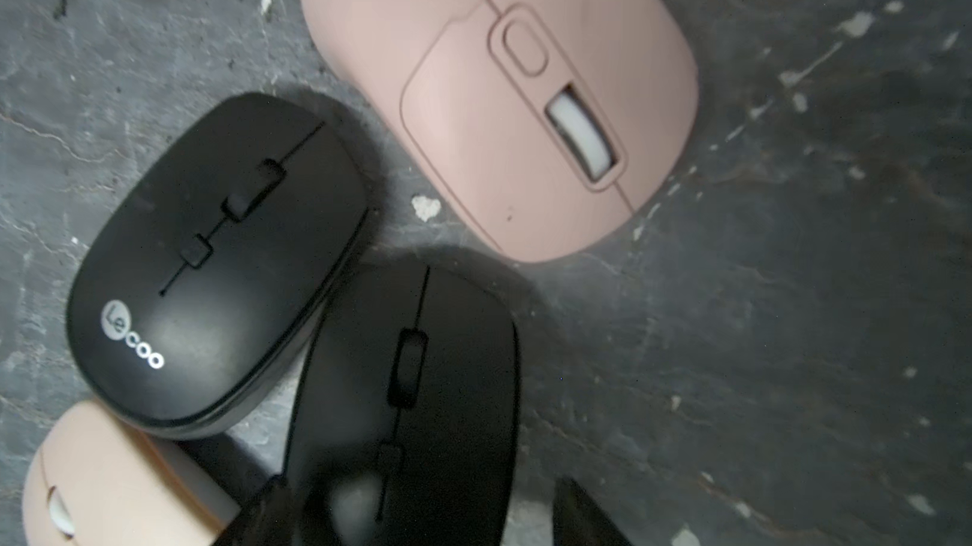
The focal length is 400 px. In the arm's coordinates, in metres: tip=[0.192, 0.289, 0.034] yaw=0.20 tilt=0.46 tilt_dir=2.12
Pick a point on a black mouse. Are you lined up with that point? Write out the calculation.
Black mouse: at (407, 436)
Going straight down, the gripper lands at: (429, 495)
Error right in the image: about -0.006 m
Error up in the image: about 0.012 m
Image right, in the arm's axes = (cos(yaw), sin(yaw)) = (cos(0.20), sin(0.20)) = (0.980, 0.199)
Image up, in the arm's axes = (-sin(yaw), cos(yaw)) = (-0.199, 0.980)
Move = error right * image right + error up * image up = -0.006 * (0.980, 0.199) + 0.012 * (-0.199, 0.980) = (-0.008, 0.011) m
Goal = tip + move = (0.192, 0.289) + (-0.008, 0.011) = (0.184, 0.300) m
Distance to move = sqrt((-0.008)^2 + 0.011^2) = 0.014 m
Lined up (within 0.02 m)? 0.014 < 0.02, so yes
